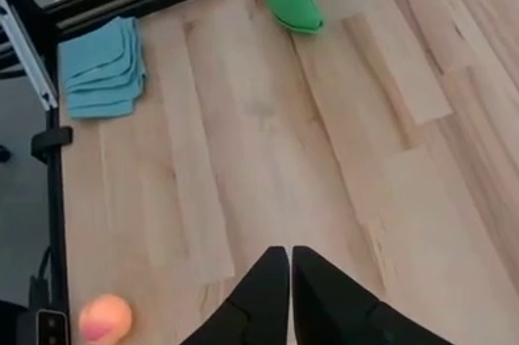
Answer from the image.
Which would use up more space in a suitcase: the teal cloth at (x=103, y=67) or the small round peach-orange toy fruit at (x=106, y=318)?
the teal cloth
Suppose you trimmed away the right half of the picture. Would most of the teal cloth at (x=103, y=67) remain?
yes
